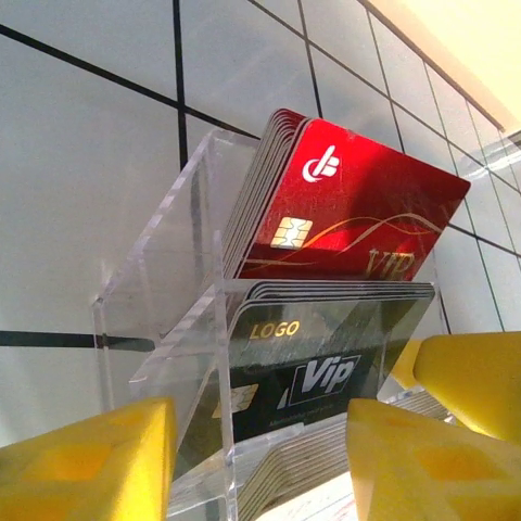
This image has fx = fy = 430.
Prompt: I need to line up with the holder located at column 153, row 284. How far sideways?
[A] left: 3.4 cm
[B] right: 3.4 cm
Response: A

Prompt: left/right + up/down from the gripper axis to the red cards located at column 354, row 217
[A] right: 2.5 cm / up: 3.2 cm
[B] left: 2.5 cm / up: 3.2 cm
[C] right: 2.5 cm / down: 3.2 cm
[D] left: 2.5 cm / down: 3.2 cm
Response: A

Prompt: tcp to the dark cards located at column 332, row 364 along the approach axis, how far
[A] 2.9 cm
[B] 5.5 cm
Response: A

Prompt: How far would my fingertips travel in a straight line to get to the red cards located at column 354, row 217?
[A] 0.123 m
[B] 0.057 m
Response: B

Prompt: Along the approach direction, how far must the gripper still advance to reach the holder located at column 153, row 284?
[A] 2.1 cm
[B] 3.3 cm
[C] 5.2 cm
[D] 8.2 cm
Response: C

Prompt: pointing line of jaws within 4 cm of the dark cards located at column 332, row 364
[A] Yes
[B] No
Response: A

